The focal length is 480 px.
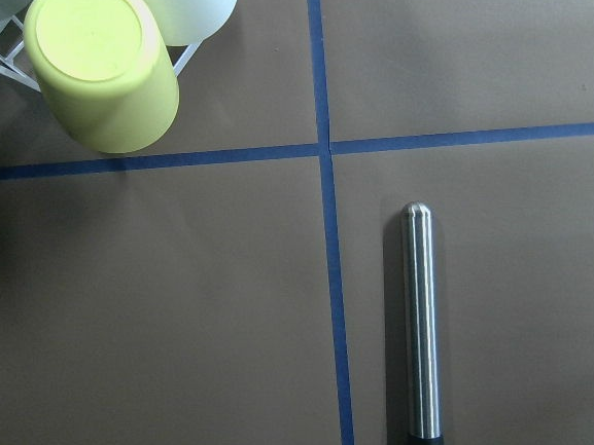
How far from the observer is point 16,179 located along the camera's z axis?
0.362 meters

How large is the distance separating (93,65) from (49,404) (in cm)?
27.9

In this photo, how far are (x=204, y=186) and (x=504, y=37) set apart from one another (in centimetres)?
25.8

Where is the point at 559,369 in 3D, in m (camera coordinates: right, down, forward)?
(0.204, 0.114, 0.372)

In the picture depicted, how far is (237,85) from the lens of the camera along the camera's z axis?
0.364 meters

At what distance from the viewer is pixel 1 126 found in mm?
360

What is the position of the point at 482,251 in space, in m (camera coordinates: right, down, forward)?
(0.143, 0.022, 0.369)

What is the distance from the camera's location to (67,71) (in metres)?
0.204

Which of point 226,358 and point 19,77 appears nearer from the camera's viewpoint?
point 19,77

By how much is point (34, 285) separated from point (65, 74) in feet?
0.715

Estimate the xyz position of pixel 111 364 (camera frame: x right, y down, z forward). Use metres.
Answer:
(-0.141, 0.108, 0.365)

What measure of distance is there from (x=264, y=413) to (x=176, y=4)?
11.38 inches

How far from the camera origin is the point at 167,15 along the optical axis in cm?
25.6

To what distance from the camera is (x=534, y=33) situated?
36.7 centimetres

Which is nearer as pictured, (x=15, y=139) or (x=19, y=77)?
(x=19, y=77)

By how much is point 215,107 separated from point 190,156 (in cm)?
4.2

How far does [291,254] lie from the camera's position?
1.203 ft

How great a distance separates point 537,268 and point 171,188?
288 millimetres

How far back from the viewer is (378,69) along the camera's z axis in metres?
0.366

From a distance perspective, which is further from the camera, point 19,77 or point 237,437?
point 237,437

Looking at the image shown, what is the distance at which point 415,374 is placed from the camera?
0.354m
